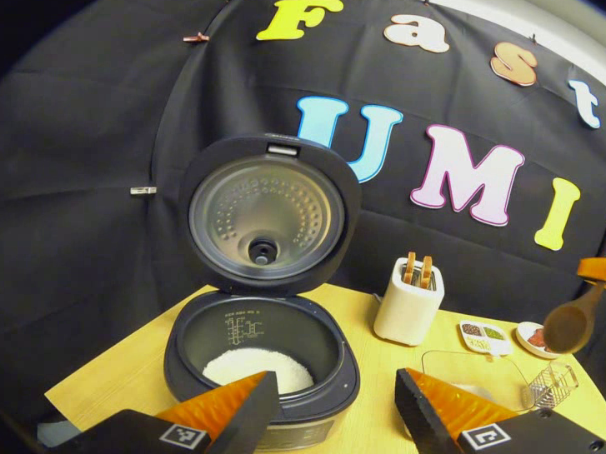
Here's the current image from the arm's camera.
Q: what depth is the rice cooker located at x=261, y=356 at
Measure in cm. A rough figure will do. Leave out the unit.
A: 37
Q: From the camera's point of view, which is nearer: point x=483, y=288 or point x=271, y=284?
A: point x=271, y=284
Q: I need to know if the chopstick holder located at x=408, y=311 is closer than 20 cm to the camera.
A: No.
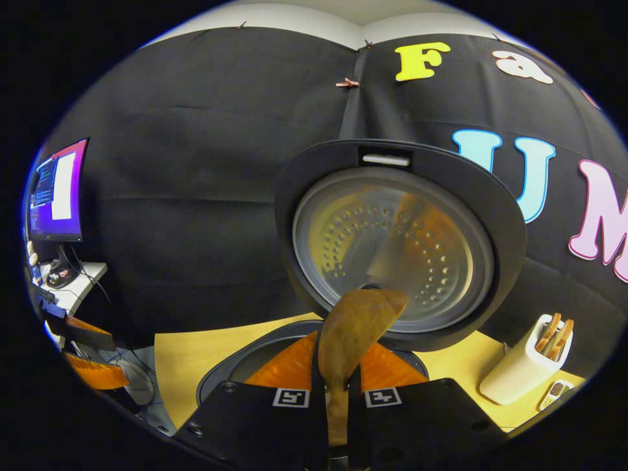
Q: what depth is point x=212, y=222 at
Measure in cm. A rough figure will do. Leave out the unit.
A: 90
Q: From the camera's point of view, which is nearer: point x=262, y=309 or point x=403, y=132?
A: point x=403, y=132
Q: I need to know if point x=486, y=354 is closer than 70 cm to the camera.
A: Yes.
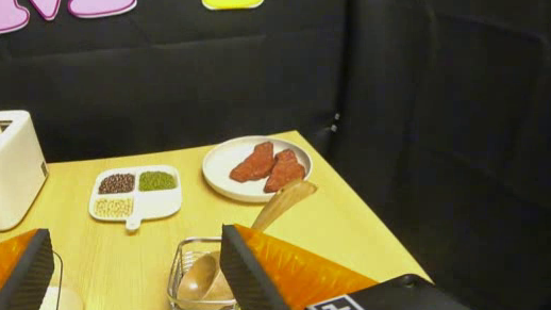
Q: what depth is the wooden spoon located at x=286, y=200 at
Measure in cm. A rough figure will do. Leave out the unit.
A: 32
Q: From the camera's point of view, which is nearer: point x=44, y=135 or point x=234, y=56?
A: point x=44, y=135
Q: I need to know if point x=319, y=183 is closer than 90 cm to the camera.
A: Yes.
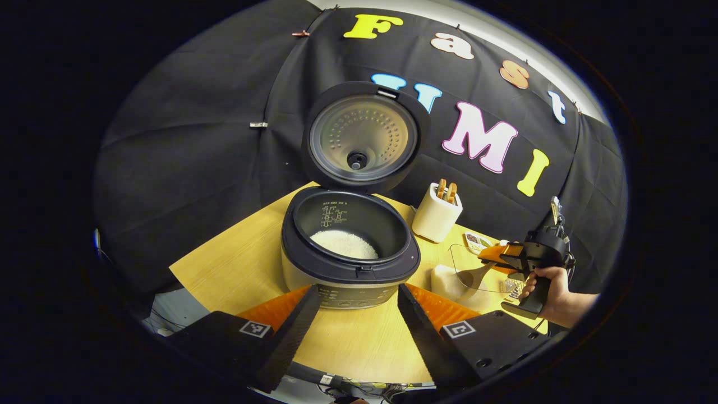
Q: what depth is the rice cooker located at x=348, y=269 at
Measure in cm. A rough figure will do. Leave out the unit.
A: 21
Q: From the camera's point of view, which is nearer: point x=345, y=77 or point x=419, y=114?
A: point x=419, y=114
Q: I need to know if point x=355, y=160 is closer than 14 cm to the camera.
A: No.
